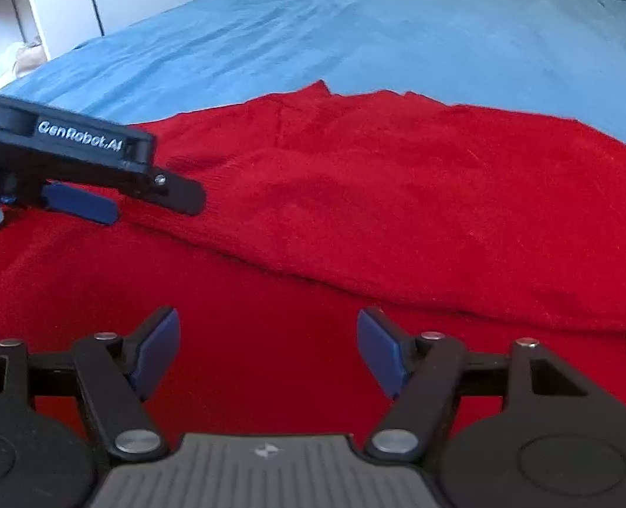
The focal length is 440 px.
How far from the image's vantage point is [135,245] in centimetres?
23.7

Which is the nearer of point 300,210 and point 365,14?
point 300,210

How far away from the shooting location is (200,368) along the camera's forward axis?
17.2 cm

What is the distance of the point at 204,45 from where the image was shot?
621 millimetres

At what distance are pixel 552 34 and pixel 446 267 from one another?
0.523 m

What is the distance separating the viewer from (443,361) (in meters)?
0.087

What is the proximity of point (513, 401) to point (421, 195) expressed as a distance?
0.180 meters

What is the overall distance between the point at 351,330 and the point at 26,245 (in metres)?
0.226

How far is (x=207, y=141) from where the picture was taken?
33.0 cm

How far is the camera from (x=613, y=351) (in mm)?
148

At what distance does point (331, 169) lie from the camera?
26.4cm

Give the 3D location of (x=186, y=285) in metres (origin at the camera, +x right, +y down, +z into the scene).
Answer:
(-0.062, 0.016, 0.209)

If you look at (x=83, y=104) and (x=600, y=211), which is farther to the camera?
(x=83, y=104)

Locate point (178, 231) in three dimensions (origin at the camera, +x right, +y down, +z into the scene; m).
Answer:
(-0.075, -0.012, 0.236)

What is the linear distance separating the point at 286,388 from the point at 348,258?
2.88 inches

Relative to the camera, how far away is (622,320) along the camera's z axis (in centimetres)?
15.4

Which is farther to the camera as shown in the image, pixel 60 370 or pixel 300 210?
pixel 300 210

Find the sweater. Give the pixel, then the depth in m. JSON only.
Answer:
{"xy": [433, 201], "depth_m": 0.234}
